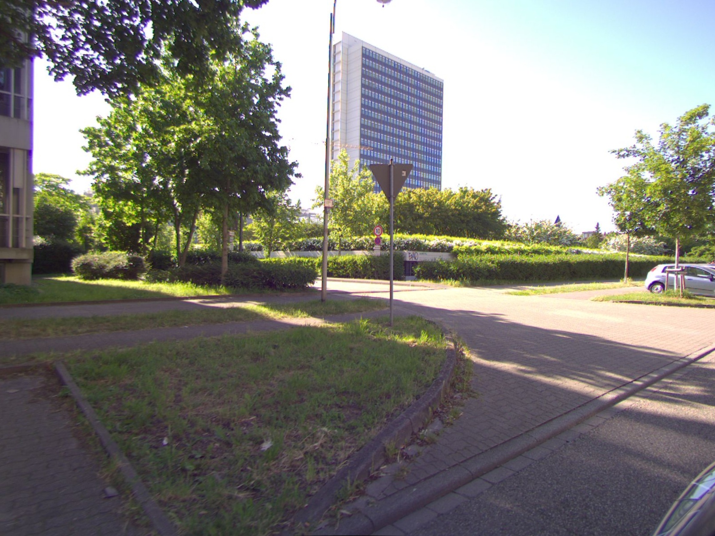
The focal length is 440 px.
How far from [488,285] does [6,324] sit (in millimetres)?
17918

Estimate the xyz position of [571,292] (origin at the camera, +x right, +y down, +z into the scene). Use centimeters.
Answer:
(874, 96, 1829)

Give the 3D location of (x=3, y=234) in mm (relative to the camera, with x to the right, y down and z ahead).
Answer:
(-11387, -1039, 14050)

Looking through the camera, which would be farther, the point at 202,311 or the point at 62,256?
the point at 62,256

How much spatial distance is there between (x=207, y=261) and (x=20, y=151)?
6.77m

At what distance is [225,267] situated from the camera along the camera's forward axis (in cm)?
1393

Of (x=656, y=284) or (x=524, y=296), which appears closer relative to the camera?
(x=524, y=296)

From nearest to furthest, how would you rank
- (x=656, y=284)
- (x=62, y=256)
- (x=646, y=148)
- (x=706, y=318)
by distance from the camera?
(x=706, y=318), (x=646, y=148), (x=656, y=284), (x=62, y=256)

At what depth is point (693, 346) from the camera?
8370mm

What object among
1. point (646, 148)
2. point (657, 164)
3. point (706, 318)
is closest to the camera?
point (706, 318)

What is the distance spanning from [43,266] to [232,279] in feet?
51.2

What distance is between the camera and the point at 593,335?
29.1ft

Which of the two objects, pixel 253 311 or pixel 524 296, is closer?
pixel 253 311

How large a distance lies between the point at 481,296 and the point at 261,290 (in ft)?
25.3

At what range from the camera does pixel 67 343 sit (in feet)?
20.1

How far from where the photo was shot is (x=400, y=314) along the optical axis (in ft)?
33.3

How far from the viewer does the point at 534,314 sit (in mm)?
11473

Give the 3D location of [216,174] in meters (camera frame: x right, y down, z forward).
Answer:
(-5.18, -3.28, 16.14)

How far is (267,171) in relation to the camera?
13537 mm

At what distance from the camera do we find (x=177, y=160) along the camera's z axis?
47.0ft

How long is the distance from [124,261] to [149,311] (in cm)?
1045

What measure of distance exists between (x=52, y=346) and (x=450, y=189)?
1694 inches

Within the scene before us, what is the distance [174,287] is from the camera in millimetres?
12702
